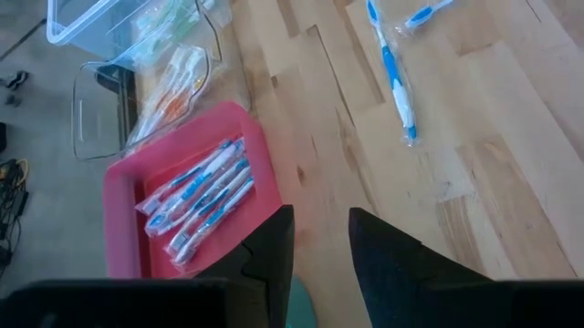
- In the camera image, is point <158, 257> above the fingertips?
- No
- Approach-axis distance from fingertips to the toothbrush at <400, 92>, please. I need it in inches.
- About 9.7 in
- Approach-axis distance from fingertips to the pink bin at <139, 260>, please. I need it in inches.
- About 10.4 in
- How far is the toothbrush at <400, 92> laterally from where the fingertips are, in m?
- 0.108 m to the right
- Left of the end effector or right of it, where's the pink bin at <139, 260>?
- Left
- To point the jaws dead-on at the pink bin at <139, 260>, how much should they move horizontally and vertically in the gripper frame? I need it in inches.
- 9.5 in to the left, then 8.8 in down
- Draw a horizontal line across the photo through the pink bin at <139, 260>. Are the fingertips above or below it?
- Above
